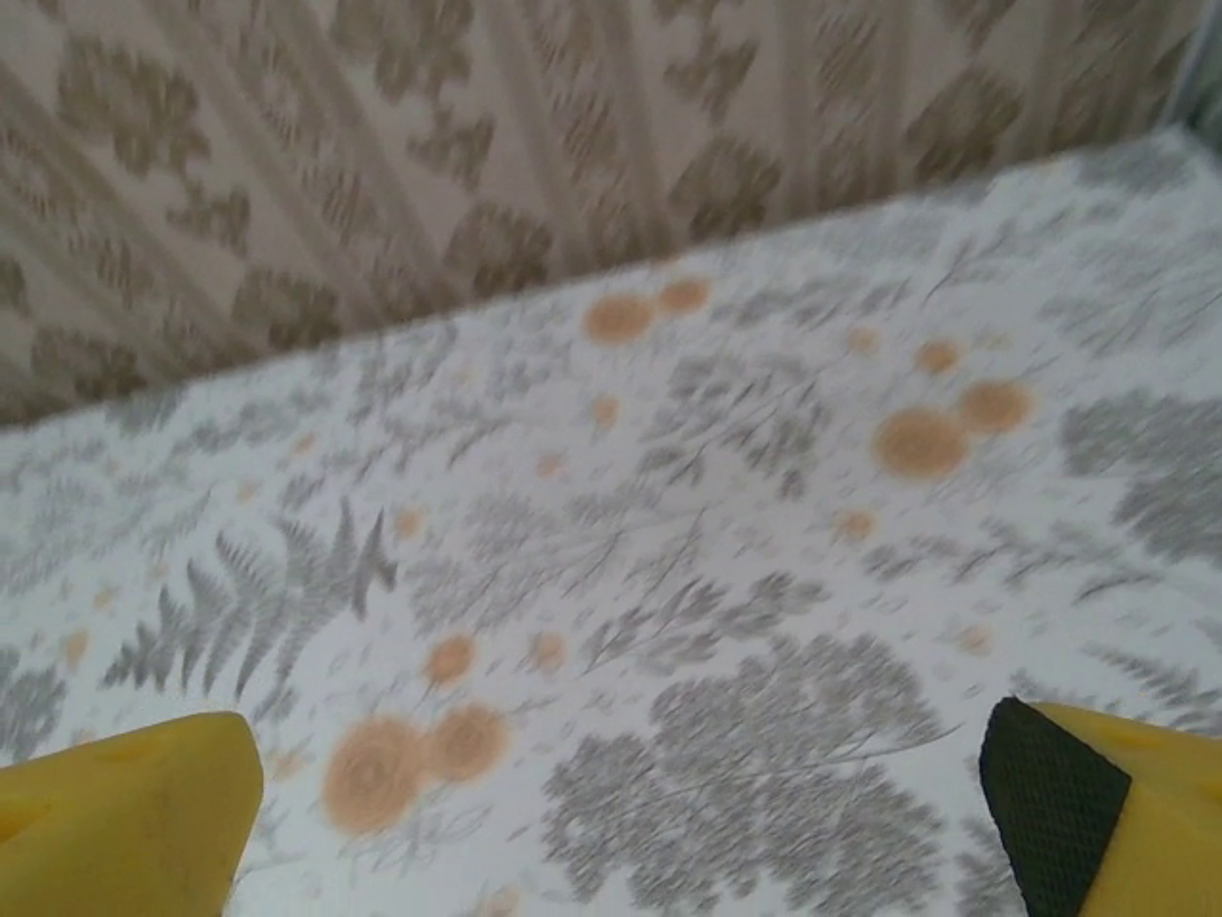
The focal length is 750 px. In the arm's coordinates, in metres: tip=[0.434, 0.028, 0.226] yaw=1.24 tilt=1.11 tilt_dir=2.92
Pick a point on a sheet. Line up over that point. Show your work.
Sheet: pixel (631, 591)
Going straight down, the gripper lands: below the image
Error right in the image ≈ -0.039 m
Error up in the image ≈ 0.129 m
Image right, in the arm's axes = (cos(yaw), sin(yaw)) = (cos(1.24), sin(1.24)) = (0.325, 0.946)
Image up, in the arm's axes = (-sin(yaw), cos(yaw)) = (-0.946, 0.325)
Move = error right * image right + error up * image up = -0.039 * (0.325, 0.946) + 0.129 * (-0.946, 0.325) = (-0.135, 0.005) m
New position = tip + move = (0.434, 0.028) + (-0.135, 0.005) = (0.299, 0.033) m
Length of the move = sqrt((-0.135)^2 + 0.005^2) = 0.135 m
Lined up before moving (within 0.02 m)? 0.135 >= 0.02, so no
